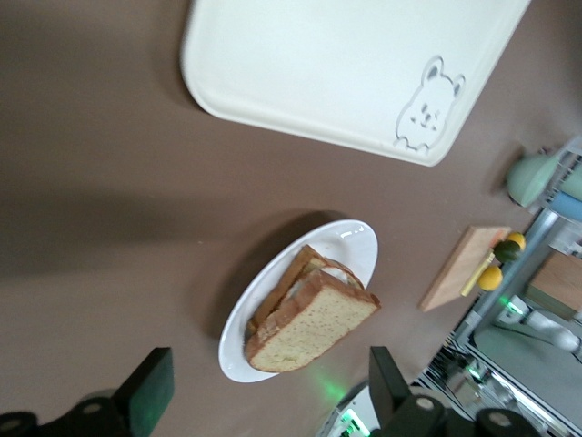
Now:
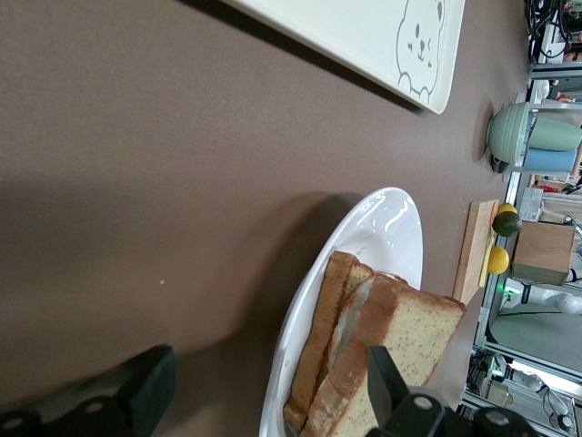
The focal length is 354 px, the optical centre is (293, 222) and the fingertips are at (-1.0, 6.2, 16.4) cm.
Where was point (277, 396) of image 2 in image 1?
[243, 312]
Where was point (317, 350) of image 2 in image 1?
[276, 297]
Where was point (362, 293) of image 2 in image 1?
[310, 275]
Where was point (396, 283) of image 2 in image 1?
[325, 278]
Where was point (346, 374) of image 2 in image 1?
[282, 315]
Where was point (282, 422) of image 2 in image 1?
[244, 328]
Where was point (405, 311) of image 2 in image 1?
[327, 294]
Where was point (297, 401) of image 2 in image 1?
[256, 320]
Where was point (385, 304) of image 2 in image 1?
[315, 287]
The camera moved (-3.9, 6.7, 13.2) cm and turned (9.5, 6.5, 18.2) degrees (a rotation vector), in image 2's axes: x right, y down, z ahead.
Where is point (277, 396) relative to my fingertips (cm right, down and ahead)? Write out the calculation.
Match in image 1: (243, 312)
Lens distortion: small
Corrected for the turn = (243, 312) rotated by (-9.5, -6.5, -18.2) degrees = (241, 398)
Parallax in x = 241 - 277 = -36 px
Pixels from centre = 241 - 293 = -52 px
Depth = (focal length · move right - pixels from centre · move ahead) / parallax = (354 · (-3.9) - (-52) · 13.2) / (-36) = (-1380.6 - (-686.4)) / (-36) = -694.2 / (-36) = 19.3 cm
Right of the camera = (x - centre x) · depth / focal length = (277 - 293) · 19.3 / 354 = -0.9 cm
Down from the camera = (y - centre y) · depth / focal length = (396 - 222) · 19.3 / 354 = 9.5 cm
Offset = (right, down, depth) - fingertips = (-0.9, 9.5, 19.3) - (-1.0, 6.2, 16.4) = (0.1, 3.3, 2.9) cm
Would the fingertips close on that exact spot? no
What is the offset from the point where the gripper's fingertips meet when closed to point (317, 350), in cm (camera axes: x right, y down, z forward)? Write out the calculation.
Match in image 1: (276, 297)
Lens distortion: small
Corrected for the turn = (276, 297) rotated by (-9.5, -6.5, -18.2) degrees = (270, 369)
Parallax in x = 270 - 317 = -47 px
Pixels from centre = 270 - 293 = -23 px
Depth = (focal length · move right - pixels from centre · move ahead) / parallax = (354 · (-3.9) - (-23) · 13.2) / (-47) = (-1380.6 - (-303.6)) / (-47) = -1077 / (-47) = 22.9 cm
Right of the camera = (x - centre x) · depth / focal length = (317 - 293) · 22.9 / 354 = 1.6 cm
Down from the camera = (y - centre y) · depth / focal length = (350 - 222) · 22.9 / 354 = 8.3 cm
Offset = (right, down, depth) - fingertips = (1.6, 8.3, 22.9) - (-1.0, 6.2, 16.4) = (2.6, 2.1, 6.5) cm
Would the fingertips close on that exact spot? no
